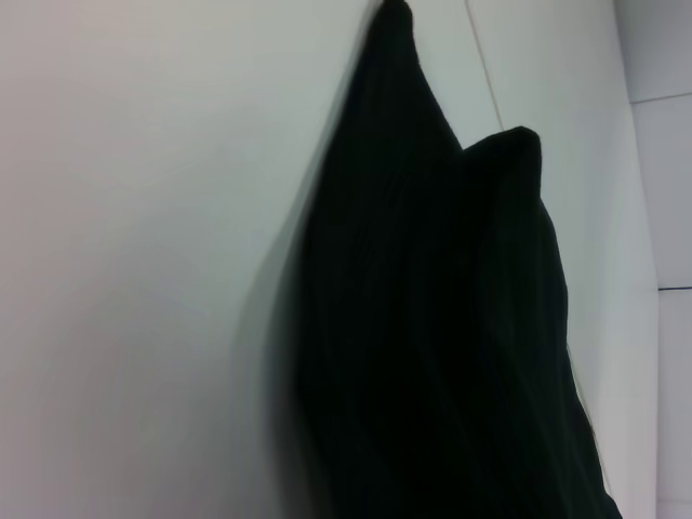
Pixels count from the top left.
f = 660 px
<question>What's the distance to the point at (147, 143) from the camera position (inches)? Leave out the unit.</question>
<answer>5.3</answer>
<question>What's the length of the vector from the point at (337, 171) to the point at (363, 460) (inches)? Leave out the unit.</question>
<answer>3.4</answer>
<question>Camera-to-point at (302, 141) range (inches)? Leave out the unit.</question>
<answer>7.3</answer>
